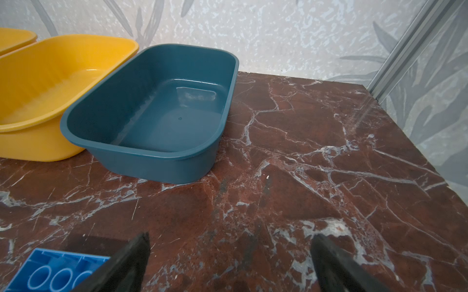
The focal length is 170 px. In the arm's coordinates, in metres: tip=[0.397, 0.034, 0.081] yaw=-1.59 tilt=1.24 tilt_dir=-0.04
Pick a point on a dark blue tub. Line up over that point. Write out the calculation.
Dark blue tub: pixel (148, 120)
Going straight down, the gripper lands at: (221, 269)
Offset right in the image ≈ -0.116 m
Offset up in the image ≈ 0.181 m
Image right, in the arm's axes = (cos(yaw), sin(yaw)) = (cos(-1.59), sin(-1.59)) = (-0.019, -1.000)
Image up, in the arm's axes = (-sin(yaw), cos(yaw)) = (1.000, -0.019)
Move = offset right × image right + offset up × image up = -0.116 × (-0.019, -1.000) + 0.181 × (1.000, -0.019) = (0.183, 0.113) m
Target = tip + move = (0.397, 0.034) + (0.183, 0.113) = (0.580, 0.147) m
Length of the move = √(0.183² + 0.113²) = 0.215 m
Lined up before moving (within 0.02 m)? 0.215 ≥ 0.02, so no
